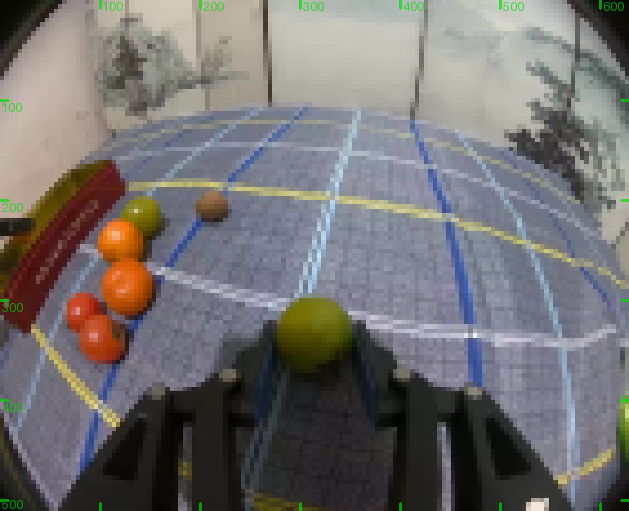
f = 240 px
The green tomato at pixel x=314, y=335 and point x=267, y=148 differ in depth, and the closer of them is the green tomato at pixel x=314, y=335.
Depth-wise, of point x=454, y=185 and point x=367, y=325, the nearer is point x=367, y=325.
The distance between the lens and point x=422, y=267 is 0.158 meters.
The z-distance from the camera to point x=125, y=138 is 0.463 meters.
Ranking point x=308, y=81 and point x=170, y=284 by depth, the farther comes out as point x=308, y=81.
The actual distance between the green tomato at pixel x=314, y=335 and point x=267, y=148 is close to 0.267 meters.
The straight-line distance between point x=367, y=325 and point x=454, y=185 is 0.207 meters.
